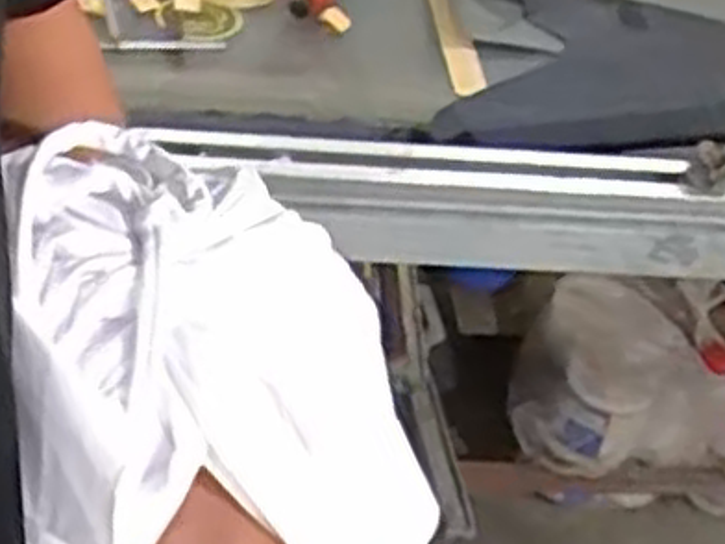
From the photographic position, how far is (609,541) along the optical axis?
1.801 meters

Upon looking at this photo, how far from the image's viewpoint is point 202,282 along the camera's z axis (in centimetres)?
37.5

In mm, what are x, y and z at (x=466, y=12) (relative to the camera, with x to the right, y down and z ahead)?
(105, -263, 1246)

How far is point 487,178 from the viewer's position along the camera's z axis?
1.030 m

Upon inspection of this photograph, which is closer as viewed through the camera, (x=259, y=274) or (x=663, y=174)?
(x=259, y=274)

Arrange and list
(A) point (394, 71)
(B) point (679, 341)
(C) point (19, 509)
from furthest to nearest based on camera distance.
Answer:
(B) point (679, 341) > (A) point (394, 71) > (C) point (19, 509)

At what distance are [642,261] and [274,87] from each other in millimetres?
364

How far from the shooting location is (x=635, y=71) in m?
1.171

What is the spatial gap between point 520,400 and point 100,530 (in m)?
1.418

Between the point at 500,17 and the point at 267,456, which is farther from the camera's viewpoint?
the point at 500,17

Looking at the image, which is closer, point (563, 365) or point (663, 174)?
point (663, 174)

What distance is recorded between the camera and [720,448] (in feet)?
5.808

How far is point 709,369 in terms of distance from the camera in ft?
5.271

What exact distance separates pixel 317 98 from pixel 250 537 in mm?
780

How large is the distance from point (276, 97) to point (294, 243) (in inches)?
28.11

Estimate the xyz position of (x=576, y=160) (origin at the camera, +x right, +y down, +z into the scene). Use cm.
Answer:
(18.0, -9.4, 104.0)

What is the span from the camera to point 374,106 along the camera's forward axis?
1.118m

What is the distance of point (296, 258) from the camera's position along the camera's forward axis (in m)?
0.412

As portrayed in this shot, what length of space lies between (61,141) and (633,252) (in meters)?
0.720

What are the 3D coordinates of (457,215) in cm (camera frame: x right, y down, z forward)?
(7.7, -4.6, 99.5)

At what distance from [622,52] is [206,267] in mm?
897

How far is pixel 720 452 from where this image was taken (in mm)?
1771

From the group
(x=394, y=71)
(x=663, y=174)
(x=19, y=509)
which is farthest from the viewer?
(x=394, y=71)
